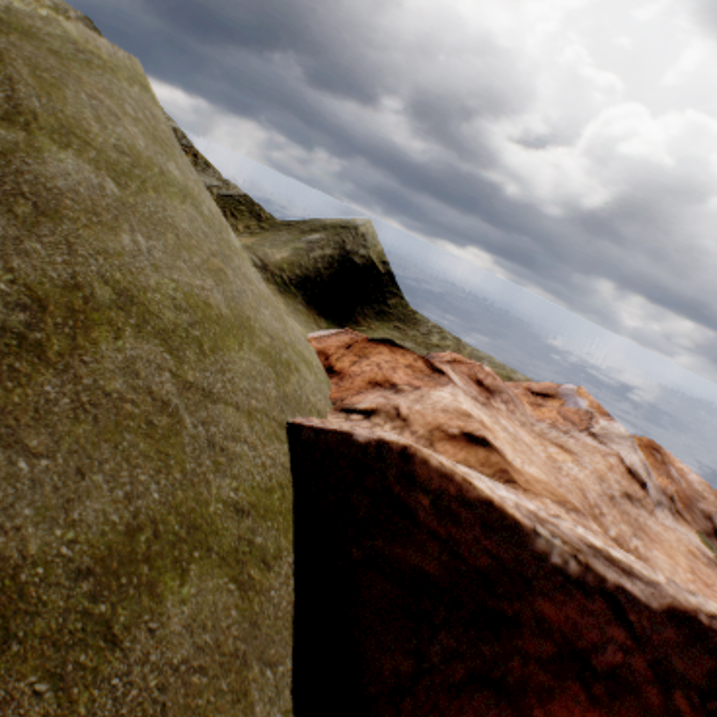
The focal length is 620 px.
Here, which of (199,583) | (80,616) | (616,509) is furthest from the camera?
(616,509)

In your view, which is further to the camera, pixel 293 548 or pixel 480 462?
pixel 480 462

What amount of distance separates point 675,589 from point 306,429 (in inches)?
290

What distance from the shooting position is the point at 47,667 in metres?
7.35

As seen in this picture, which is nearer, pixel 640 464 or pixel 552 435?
pixel 552 435

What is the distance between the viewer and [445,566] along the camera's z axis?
1169 centimetres

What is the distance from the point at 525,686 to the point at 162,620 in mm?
6326

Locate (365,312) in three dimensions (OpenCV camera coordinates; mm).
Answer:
(327, -2405, 31161)

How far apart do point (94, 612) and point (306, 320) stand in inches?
831

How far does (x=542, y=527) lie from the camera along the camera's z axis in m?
12.0

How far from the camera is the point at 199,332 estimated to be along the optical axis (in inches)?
447

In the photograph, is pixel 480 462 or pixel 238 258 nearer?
pixel 480 462

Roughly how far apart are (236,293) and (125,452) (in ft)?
17.0

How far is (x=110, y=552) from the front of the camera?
837 centimetres

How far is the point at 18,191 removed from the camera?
947cm

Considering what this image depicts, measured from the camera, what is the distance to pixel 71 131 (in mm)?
10973

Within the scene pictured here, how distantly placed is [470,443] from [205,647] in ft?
23.1

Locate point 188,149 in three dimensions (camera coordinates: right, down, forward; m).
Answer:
(-11.30, -13.94, 39.92)

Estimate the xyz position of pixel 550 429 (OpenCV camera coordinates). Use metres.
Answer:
(6.24, 2.22, 20.71)

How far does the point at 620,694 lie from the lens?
11.2 meters

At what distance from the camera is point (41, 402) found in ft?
27.5

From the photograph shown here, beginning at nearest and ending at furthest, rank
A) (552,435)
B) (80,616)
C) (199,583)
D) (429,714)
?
(80,616), (199,583), (429,714), (552,435)

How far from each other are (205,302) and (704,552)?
18880mm
